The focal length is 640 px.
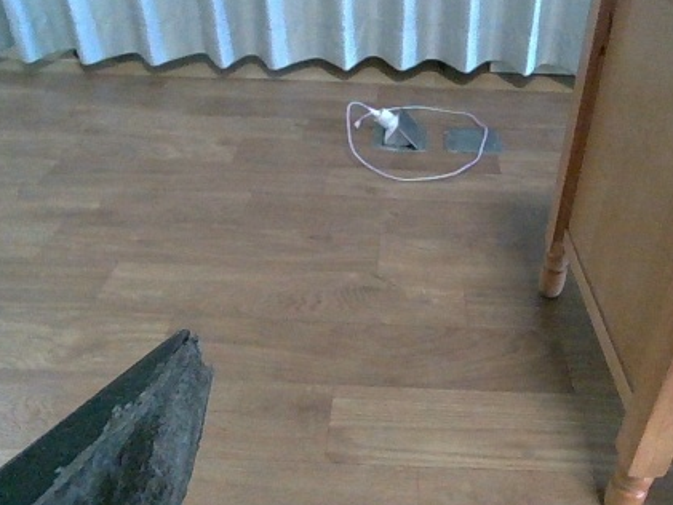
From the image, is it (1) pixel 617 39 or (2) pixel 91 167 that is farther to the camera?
(2) pixel 91 167

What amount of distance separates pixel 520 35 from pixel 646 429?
4.317 ft

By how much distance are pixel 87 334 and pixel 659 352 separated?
741 mm

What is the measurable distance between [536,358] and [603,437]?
144mm

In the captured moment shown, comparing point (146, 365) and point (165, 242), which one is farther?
point (165, 242)

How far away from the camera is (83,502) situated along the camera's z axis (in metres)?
0.07

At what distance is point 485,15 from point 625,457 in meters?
1.31

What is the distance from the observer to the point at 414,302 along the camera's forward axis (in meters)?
0.96

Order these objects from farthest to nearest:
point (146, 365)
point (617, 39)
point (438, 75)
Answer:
point (438, 75) > point (617, 39) > point (146, 365)

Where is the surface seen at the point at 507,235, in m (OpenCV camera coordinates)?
(0.300, -0.030, 1.096)

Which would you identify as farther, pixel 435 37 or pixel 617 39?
pixel 435 37

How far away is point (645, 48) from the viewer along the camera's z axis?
0.56 meters

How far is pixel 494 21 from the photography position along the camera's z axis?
5.318 ft

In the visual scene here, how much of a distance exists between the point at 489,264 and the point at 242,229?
1.414ft

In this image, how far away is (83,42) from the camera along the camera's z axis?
171.1cm

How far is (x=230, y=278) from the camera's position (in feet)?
3.34

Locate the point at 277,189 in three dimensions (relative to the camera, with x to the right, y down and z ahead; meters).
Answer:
(-0.111, -0.122, 1.241)

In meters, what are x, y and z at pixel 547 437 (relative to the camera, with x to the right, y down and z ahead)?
(0.251, 0.219, 0.744)

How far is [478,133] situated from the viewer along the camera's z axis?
4.739 feet

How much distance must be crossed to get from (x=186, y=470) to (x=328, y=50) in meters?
1.69

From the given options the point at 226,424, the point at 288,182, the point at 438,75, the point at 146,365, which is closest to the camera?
the point at 146,365

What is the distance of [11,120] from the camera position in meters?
1.53

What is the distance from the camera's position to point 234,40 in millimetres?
1699
